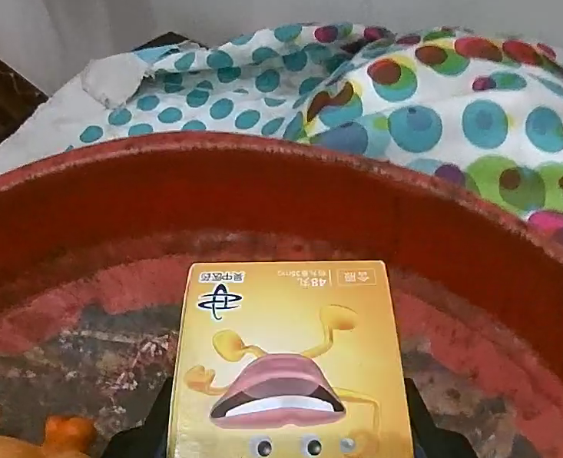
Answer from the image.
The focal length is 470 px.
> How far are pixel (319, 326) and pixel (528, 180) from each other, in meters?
Approx. 0.151 meters.
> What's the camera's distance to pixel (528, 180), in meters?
Approx. 0.201 meters.
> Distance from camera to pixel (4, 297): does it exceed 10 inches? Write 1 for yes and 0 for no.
0
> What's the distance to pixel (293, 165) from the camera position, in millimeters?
Approx. 156 millimeters.
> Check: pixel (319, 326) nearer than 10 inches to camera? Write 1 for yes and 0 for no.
1
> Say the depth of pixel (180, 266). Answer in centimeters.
Approx. 16.8 centimeters.
